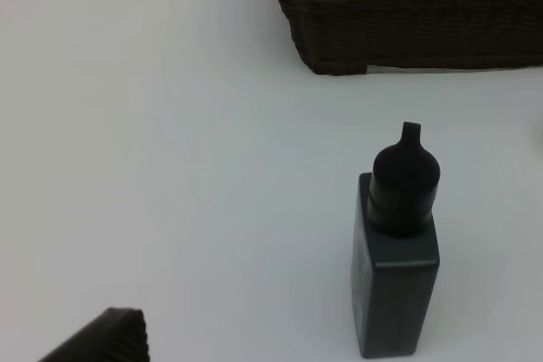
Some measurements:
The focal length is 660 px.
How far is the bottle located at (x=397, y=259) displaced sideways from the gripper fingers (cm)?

Right: 1.9 centimetres

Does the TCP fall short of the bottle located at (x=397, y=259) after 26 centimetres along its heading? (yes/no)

No

